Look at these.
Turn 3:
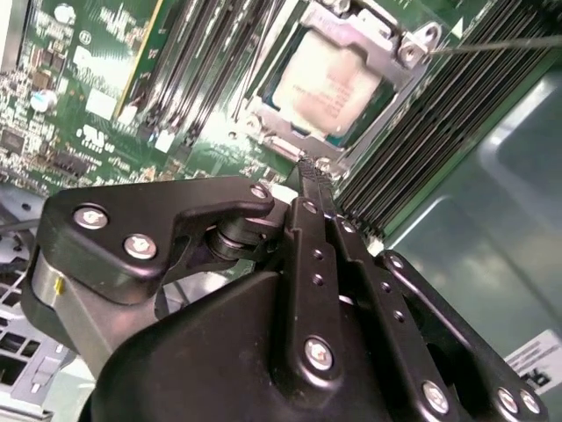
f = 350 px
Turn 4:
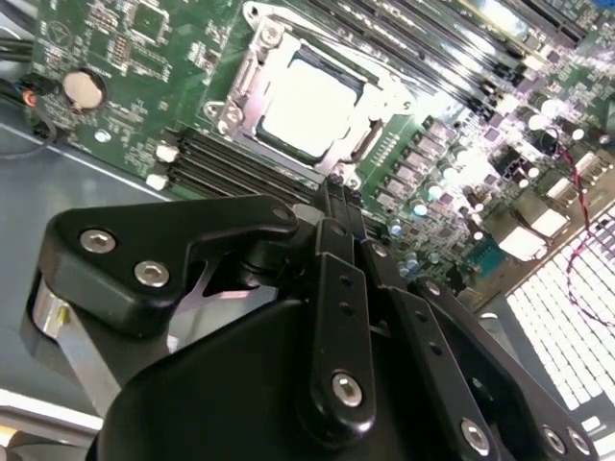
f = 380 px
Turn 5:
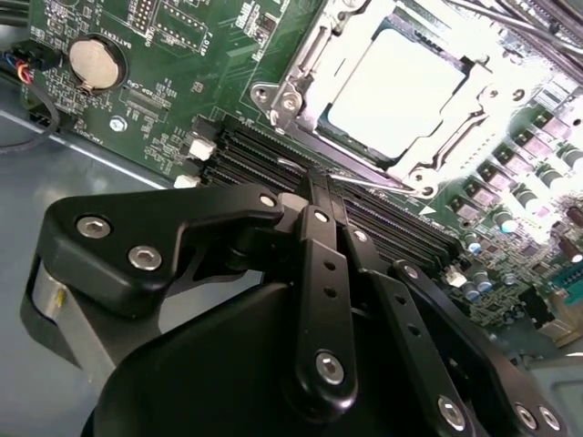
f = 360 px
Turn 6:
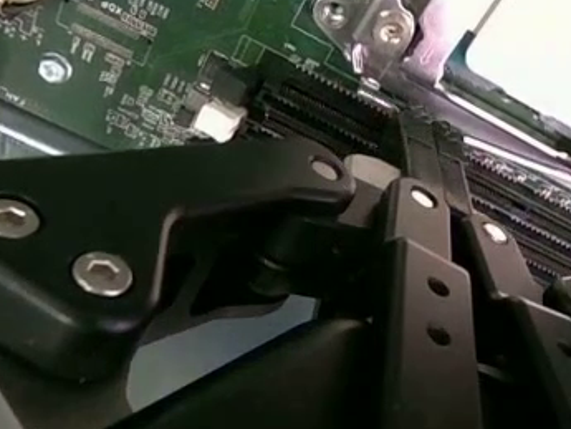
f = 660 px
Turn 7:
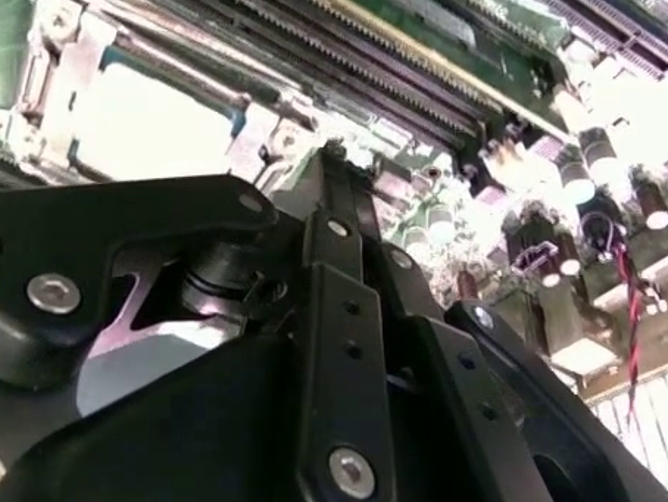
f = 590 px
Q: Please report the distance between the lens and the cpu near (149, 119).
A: 0.163 m
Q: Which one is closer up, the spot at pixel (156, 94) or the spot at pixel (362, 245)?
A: the spot at pixel (362, 245)
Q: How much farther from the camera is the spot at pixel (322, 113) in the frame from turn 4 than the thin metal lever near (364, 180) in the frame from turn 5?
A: 0.029 m
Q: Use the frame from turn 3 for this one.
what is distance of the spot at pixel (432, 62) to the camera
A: 0.170 m
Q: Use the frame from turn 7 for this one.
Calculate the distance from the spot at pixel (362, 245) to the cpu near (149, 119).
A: 0.076 m
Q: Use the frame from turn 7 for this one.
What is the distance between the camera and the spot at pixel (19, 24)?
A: 0.151 m
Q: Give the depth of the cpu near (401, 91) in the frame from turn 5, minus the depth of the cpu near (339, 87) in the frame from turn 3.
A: -0.023 m
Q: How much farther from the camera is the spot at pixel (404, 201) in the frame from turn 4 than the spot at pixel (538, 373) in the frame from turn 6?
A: 0.162 m
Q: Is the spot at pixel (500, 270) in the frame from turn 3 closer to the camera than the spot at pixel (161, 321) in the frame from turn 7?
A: no
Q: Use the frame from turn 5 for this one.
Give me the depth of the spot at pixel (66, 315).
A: 0.071 m
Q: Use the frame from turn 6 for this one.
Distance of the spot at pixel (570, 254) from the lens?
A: 0.172 m
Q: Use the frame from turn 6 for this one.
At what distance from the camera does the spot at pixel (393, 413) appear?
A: 0.067 m
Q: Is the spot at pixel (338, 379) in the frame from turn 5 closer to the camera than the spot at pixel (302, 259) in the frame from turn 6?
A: yes
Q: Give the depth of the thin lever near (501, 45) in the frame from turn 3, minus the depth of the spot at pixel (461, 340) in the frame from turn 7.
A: 0.028 m
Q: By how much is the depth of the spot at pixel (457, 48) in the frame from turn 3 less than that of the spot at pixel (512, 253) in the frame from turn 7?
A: 0.029 m
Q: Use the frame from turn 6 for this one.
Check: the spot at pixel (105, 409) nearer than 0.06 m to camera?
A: no
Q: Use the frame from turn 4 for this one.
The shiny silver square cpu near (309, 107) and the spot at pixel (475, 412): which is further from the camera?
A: the shiny silver square cpu near (309, 107)
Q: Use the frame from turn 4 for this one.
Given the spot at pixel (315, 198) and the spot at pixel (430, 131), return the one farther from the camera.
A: the spot at pixel (430, 131)
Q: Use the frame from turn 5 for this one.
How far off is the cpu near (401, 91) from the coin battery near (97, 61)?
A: 0.125 m
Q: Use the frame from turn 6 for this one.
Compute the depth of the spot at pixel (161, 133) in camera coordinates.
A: 0.172 m
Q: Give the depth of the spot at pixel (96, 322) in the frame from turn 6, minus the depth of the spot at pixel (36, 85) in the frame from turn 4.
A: -0.129 m
